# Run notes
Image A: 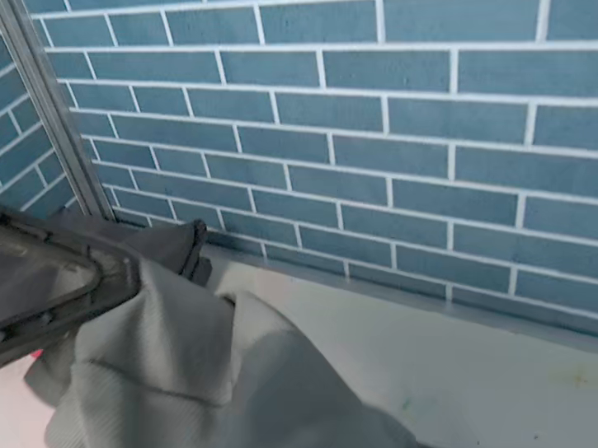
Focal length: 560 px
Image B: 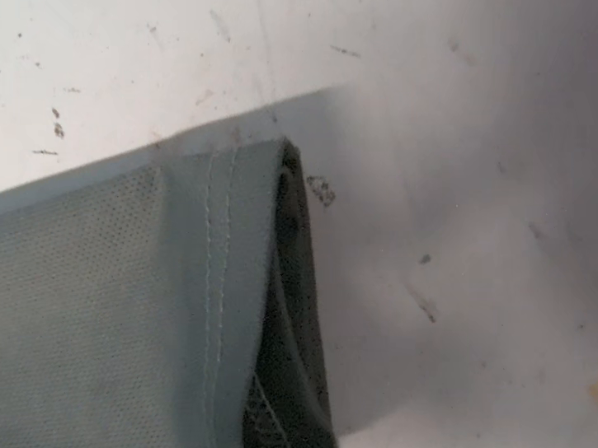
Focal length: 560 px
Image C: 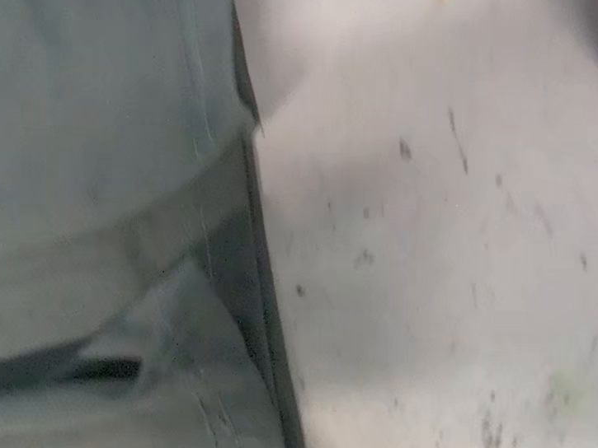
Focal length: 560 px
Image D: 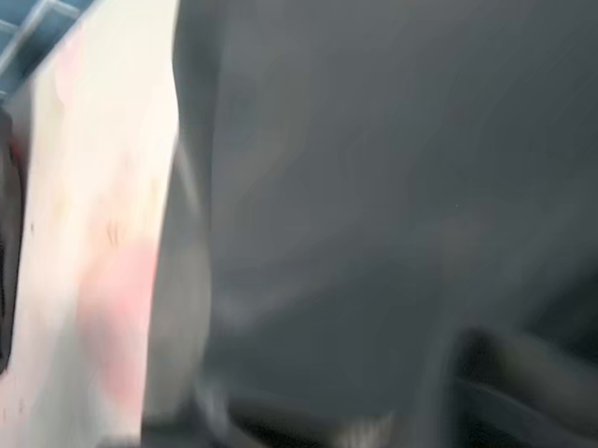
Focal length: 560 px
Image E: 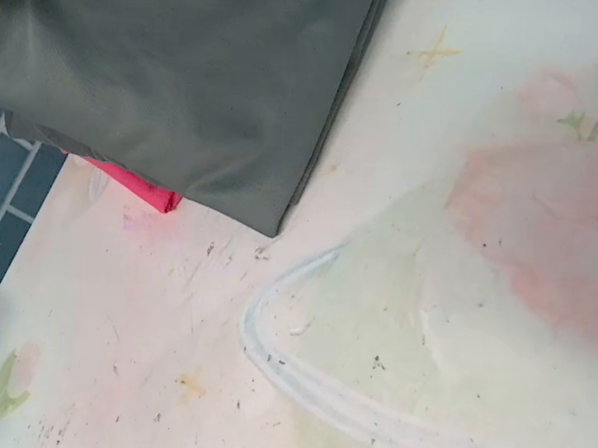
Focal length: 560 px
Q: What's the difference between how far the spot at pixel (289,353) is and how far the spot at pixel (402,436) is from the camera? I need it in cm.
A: The spot at pixel (289,353) is 4.8 cm farther back.
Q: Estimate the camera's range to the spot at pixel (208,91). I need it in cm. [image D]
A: Somewhere near 21.8 cm.
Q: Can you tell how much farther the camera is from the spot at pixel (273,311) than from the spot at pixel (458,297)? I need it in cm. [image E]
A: By about 5.0 cm.
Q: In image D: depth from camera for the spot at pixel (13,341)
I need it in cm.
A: The camera is 39.0 cm from the spot at pixel (13,341).
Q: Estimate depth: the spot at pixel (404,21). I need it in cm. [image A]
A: Looks like 51.2 cm.
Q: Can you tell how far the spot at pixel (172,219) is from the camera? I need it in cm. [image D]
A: Looks like 22.8 cm.
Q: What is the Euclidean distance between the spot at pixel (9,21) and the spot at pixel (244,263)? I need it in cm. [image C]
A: The distance is about 11.0 cm.
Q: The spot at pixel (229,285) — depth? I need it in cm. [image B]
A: Looks like 12.2 cm.
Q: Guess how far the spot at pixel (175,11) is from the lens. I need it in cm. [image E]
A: Roughly 31.1 cm.
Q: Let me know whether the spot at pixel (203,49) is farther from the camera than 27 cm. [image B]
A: no
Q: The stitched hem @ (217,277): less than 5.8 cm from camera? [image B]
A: no
